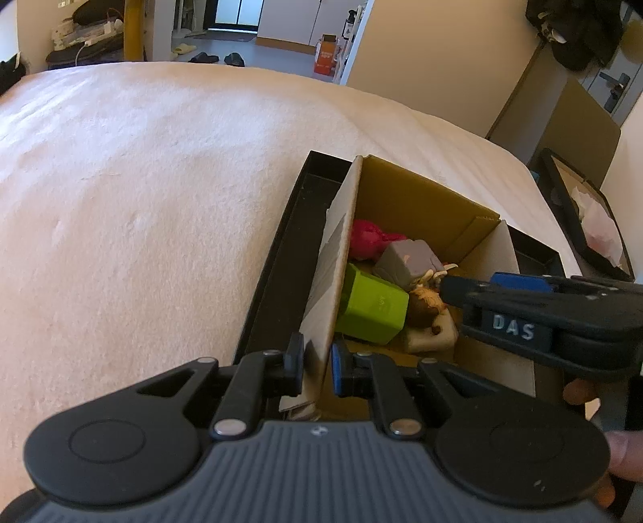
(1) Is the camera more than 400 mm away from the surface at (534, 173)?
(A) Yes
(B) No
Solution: A
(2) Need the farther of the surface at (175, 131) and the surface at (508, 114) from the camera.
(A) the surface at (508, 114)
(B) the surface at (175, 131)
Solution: A
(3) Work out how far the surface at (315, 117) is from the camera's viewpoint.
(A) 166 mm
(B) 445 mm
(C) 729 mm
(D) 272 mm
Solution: B
